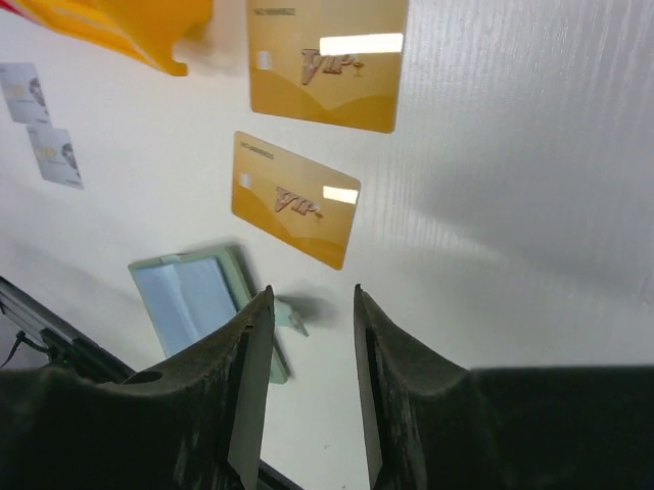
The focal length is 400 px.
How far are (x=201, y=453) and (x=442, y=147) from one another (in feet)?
0.46

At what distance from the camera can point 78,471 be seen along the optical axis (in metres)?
0.04

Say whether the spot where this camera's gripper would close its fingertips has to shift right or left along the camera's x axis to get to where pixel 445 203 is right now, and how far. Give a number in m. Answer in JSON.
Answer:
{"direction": "right", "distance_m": 0.056}

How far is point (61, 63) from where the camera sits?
31.0 centimetres

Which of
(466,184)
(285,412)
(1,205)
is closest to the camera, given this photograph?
(466,184)

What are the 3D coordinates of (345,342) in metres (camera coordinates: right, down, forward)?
(0.010, 0.056, 0.237)

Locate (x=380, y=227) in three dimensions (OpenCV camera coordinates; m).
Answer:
(0.025, -0.010, 0.195)

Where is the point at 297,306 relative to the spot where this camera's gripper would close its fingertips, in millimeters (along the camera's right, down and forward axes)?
(-14, 17, 101)

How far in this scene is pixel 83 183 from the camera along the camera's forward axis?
1.185ft

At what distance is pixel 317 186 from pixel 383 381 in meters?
0.15

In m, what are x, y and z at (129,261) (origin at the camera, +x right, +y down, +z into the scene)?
(-0.183, 0.013, 0.363)

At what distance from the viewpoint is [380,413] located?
7.8cm

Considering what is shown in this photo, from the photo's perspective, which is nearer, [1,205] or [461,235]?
[461,235]

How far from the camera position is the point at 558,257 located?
154mm

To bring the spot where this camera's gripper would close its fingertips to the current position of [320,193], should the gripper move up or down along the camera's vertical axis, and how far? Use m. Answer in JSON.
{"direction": "up", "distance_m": 0.048}

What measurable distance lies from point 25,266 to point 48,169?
0.24 meters

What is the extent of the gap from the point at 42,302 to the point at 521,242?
64.4 cm

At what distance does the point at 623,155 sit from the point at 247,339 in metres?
0.13

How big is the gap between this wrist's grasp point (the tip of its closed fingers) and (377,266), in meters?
0.06

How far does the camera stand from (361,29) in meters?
0.17

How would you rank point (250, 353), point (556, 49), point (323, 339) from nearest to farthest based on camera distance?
point (250, 353) < point (556, 49) < point (323, 339)

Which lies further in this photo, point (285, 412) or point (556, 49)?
point (285, 412)

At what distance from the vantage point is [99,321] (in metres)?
0.46

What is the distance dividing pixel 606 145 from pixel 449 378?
11.1cm

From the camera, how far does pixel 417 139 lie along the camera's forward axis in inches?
6.67

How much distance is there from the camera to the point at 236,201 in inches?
9.81

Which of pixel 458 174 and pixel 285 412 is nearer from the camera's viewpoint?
pixel 458 174
